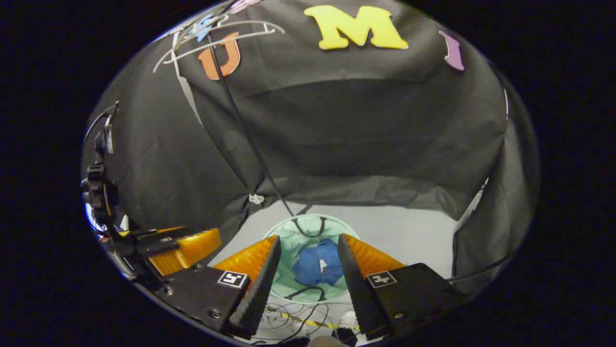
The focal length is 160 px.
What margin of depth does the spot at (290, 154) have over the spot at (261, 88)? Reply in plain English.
With the spot at (261, 88) set to zero depth, the spot at (290, 154) sits at 25.0 cm.
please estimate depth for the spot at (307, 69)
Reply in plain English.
The camera sees the spot at (307, 69) at a depth of 44.5 cm.
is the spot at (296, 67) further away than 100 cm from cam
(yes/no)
No.
